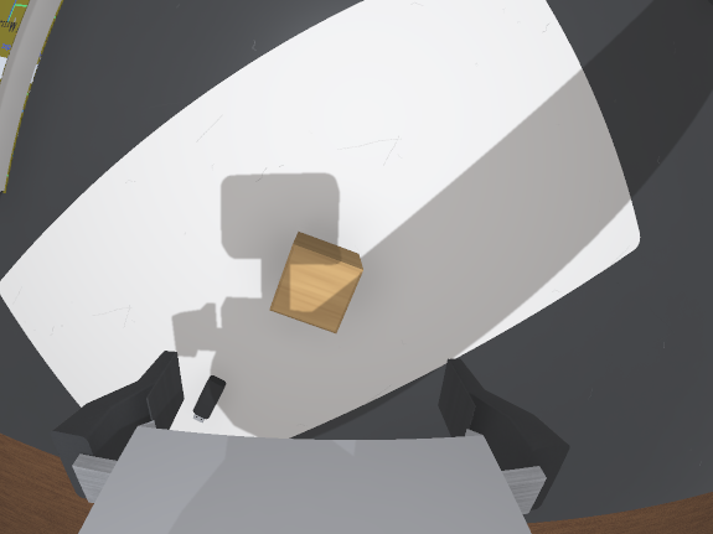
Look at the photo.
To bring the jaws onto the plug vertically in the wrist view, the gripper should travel 3 inches down.
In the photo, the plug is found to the left of the gripper.
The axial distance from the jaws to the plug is 4 inches.
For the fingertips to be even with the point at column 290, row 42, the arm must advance 4 inches.
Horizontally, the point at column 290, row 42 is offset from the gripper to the left.
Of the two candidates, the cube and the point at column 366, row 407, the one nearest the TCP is the cube.
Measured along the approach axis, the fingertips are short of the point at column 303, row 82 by 4 inches.
